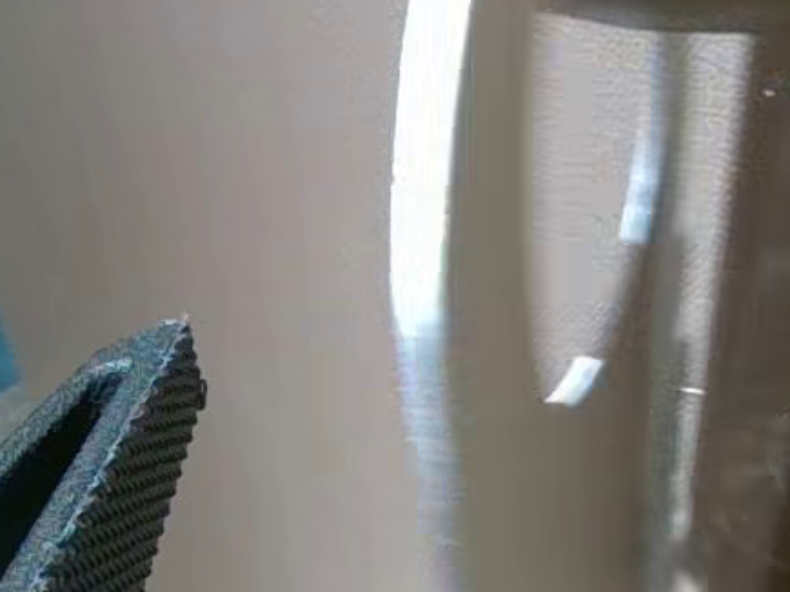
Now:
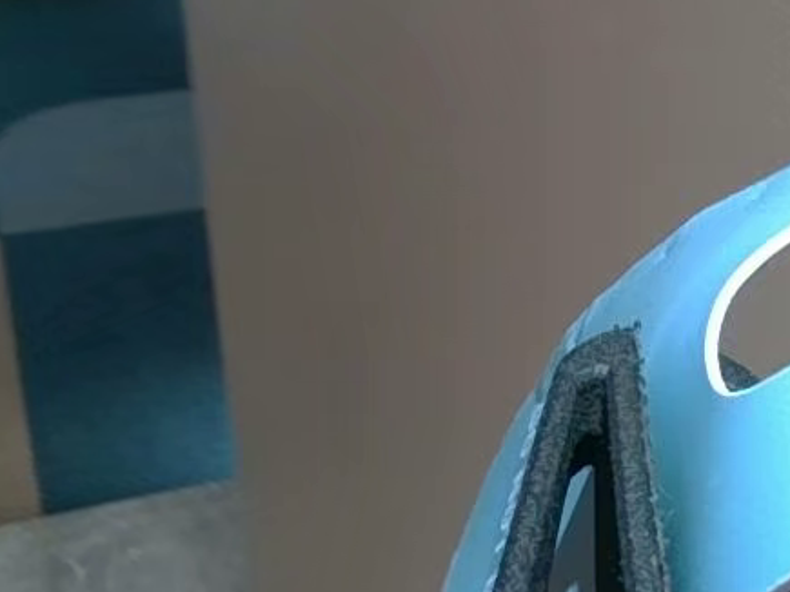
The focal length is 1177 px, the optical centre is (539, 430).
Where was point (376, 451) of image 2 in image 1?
[89, 275]
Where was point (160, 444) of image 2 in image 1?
out of view
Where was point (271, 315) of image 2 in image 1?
out of view
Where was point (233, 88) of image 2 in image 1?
out of view
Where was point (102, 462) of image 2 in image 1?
out of view
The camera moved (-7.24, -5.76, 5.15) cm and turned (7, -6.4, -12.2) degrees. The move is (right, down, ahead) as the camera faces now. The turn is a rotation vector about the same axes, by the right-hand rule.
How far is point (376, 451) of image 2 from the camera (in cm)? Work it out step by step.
In image 1: (89, 275)
Lens distortion: small
Without the rotation = (89, 275) rotated by (-7, 6.4, 12.2) degrees = (263, 348)
Parallax in x = 263 - 376 = -113 px
Pixels from centre = 263 - 539 = -276 px
Depth = (focal length × move right - pixels from centre × move ahead) / parallax = (1177 × (-7.24) - (-276) × 5.15) / (-113) = (-8521.48 - (-1421.4)) / (-113) = -7100.08 / (-113) = 62.8 cm
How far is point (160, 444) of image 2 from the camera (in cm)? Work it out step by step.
In image 1: out of view, so can't triangulate
Depth by eye ≈ 152.0 cm
